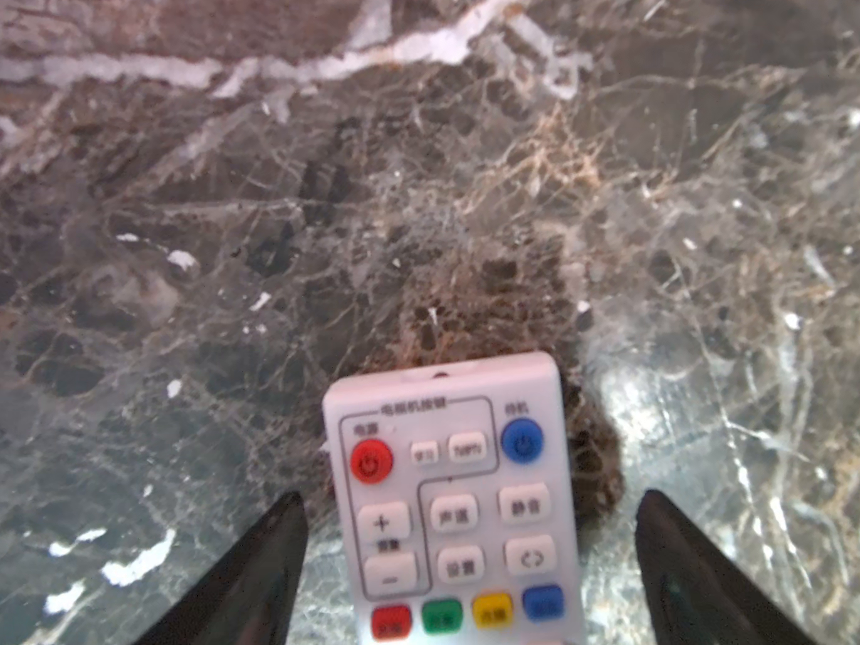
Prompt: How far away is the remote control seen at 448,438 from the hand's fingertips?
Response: 20 mm.

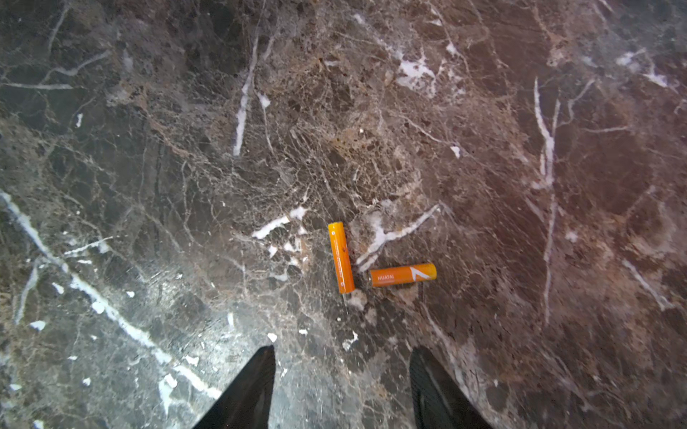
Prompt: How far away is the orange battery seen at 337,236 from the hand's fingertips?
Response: 75 mm.

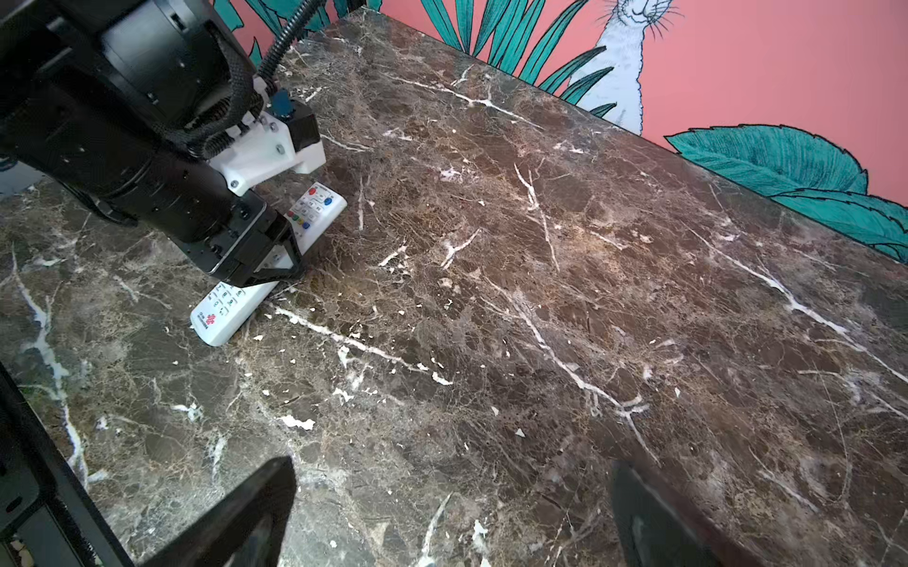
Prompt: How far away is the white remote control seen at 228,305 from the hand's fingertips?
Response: 308 mm.

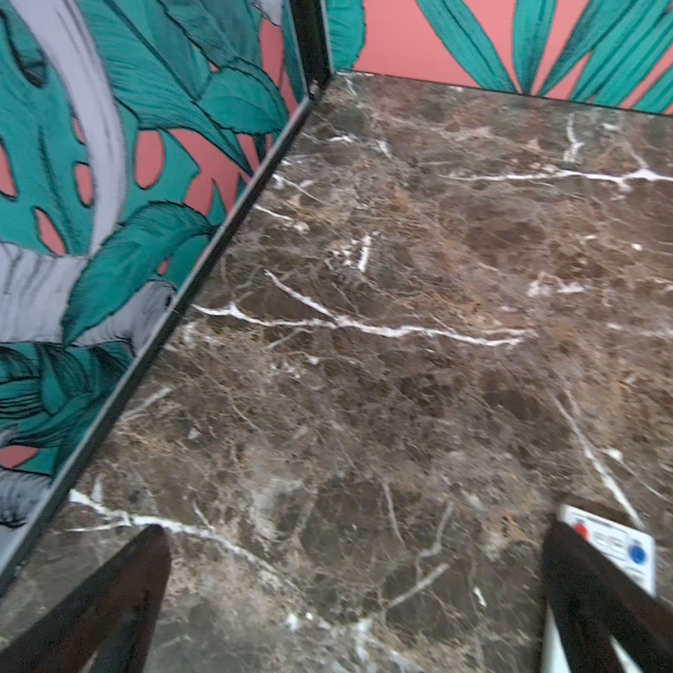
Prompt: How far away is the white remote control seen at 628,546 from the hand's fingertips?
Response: 218 mm.

